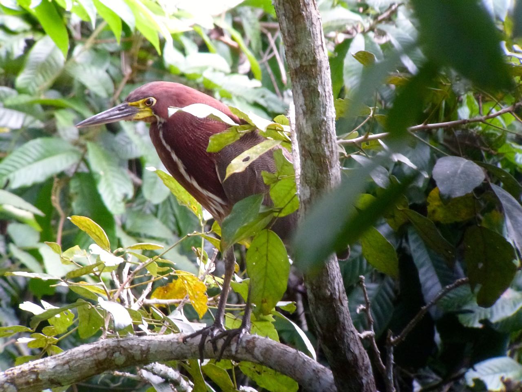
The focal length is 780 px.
- Between the rufescent tiger-heron seen at (199, 167) and point (319, 252), how far is it (m)? Format: JSON
- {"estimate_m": 0.686}
- What's the range from the camera to the rufescent tiger-heron (m)? Format: JSON
- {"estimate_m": 1.255}
- If I'm looking through this camera, how far away is point (463, 178) (m)? Format: JSON
- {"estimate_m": 0.932}
- From the camera, how far is point (78, 178) (m)? Format: JSON
- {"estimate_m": 1.580}
- Give the depth of point (319, 252) relative to the camera. Measure in m. Format: JSON
- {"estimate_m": 0.590}
